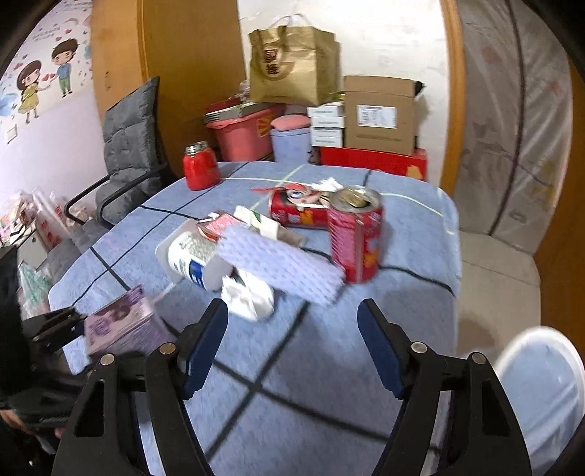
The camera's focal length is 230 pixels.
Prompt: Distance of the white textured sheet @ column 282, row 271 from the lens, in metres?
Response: The depth is 0.195 m.

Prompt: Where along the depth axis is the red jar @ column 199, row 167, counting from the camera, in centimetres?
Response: Close to 45.1 cm.

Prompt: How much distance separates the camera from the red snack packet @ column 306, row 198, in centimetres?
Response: Somewhere near 27.9 cm.

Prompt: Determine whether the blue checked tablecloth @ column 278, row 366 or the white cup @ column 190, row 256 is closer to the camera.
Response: Should be the blue checked tablecloth.

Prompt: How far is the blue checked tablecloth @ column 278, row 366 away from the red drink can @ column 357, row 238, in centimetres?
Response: Roughly 12.4 cm in a straight line.

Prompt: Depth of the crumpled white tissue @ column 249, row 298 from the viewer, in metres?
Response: Close to 0.188 m.

